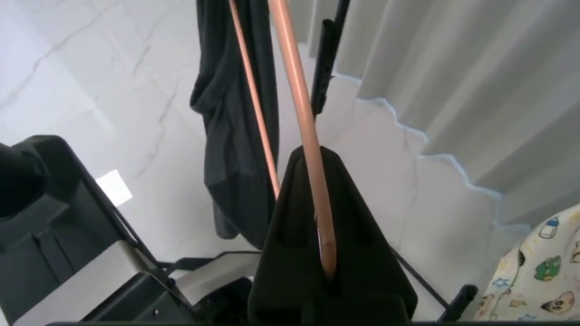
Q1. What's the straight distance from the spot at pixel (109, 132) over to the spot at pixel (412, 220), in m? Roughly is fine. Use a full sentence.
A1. The real-world distance between the spot at pixel (109, 132) and the spot at pixel (412, 220) is approximately 1.4 meters.

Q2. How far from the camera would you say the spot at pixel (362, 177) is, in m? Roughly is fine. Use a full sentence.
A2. The camera is separated from the spot at pixel (362, 177) by 1.3 meters.

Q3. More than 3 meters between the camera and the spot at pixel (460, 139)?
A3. No.

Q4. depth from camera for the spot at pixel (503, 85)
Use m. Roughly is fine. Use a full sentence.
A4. The spot at pixel (503, 85) is at a depth of 1.0 meters.

